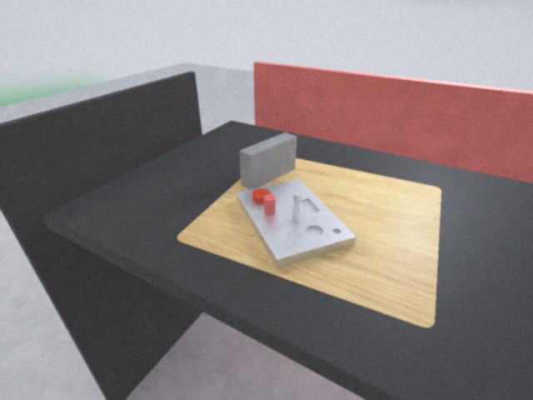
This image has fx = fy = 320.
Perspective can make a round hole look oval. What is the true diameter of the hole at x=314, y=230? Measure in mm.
27
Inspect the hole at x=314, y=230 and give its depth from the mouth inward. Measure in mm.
4
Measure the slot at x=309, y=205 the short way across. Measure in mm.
18
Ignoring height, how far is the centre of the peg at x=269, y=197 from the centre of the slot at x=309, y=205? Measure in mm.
71
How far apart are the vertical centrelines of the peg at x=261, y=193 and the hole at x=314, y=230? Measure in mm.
123
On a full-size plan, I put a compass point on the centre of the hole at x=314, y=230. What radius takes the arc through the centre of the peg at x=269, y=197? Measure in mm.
85
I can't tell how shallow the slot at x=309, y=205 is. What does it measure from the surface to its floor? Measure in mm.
4
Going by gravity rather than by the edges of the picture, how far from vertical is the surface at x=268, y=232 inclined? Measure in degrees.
90
